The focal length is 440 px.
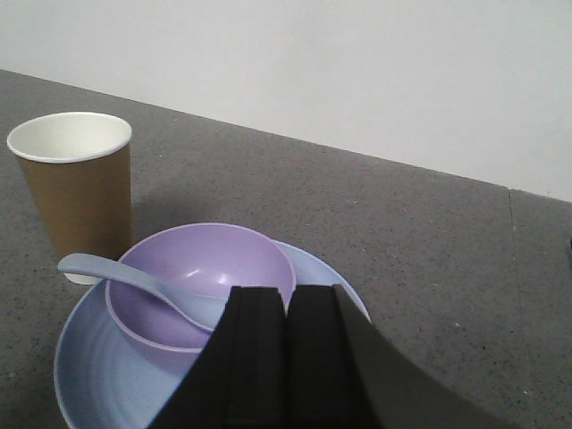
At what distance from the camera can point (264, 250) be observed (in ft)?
1.21

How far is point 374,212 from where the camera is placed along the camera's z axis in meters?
0.53

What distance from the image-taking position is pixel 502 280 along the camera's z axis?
44.7 centimetres

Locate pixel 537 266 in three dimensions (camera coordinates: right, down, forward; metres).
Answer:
(0.265, 0.070, 0.471)

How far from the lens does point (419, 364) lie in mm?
350

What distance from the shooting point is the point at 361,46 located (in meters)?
0.60

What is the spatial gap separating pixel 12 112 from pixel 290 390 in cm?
76.3

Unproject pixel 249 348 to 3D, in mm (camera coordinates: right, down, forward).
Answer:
(-7, 29, 87)

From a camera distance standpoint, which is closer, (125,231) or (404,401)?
(404,401)

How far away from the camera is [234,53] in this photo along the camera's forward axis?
2.200 ft

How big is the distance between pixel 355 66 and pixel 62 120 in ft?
1.27

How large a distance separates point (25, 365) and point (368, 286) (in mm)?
285

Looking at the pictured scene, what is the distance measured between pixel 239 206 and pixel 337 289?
0.41m

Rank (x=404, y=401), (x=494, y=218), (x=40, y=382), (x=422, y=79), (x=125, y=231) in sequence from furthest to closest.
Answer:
(x=422, y=79)
(x=494, y=218)
(x=125, y=231)
(x=40, y=382)
(x=404, y=401)

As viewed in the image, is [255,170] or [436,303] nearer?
[436,303]

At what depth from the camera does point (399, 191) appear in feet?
1.90

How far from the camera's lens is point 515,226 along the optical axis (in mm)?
533

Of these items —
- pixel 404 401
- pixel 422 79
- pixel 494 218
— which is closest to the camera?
pixel 404 401

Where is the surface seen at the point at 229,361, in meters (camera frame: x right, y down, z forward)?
(-0.011, 0.030, 0.083)

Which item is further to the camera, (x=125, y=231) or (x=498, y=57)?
(x=498, y=57)

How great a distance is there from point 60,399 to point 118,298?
71 millimetres

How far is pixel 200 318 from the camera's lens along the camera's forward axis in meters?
0.35

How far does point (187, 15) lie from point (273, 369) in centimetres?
68.2
